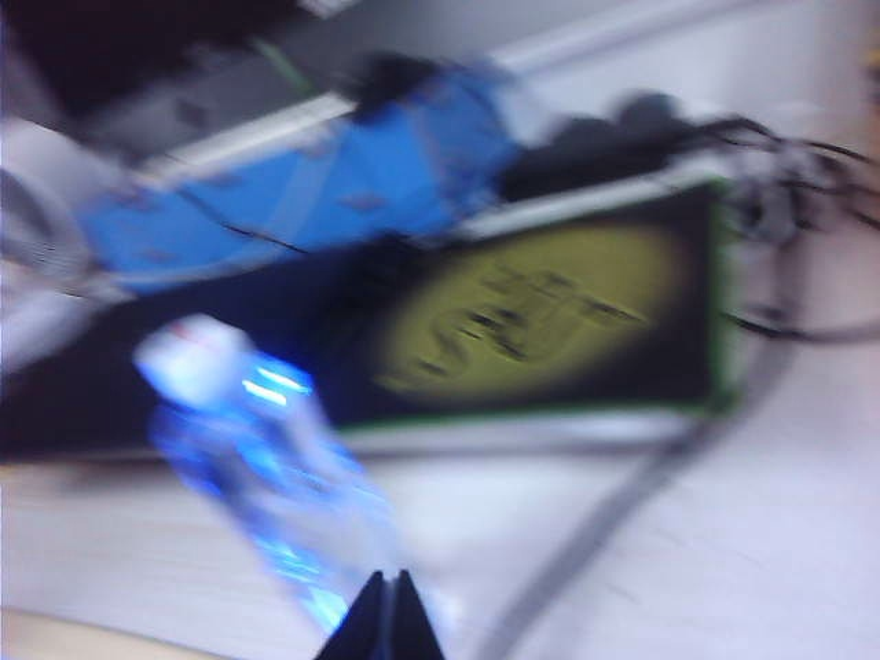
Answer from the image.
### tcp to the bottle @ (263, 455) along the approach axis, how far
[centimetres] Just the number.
11.1

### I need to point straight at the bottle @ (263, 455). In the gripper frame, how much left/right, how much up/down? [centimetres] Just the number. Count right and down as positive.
-6.2, 8.1

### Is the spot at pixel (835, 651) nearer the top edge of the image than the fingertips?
no

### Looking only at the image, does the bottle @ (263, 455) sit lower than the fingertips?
no

